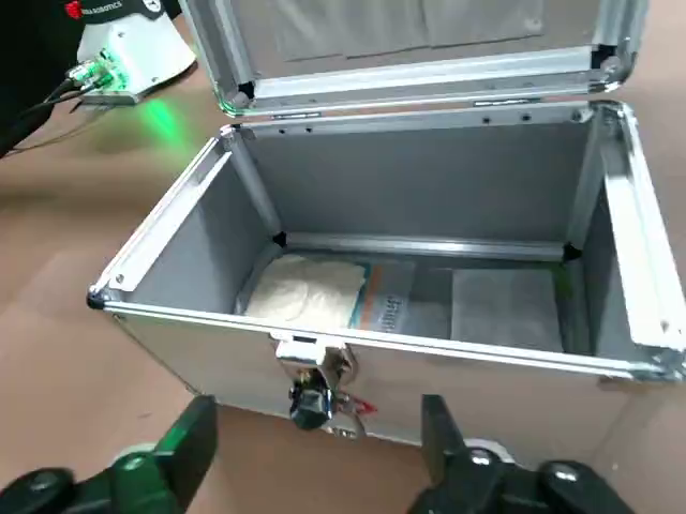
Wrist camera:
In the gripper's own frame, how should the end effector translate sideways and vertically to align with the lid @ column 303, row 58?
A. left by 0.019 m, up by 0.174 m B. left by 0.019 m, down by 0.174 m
A.
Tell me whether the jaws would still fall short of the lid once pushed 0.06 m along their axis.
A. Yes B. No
A.
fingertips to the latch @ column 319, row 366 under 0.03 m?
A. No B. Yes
B.
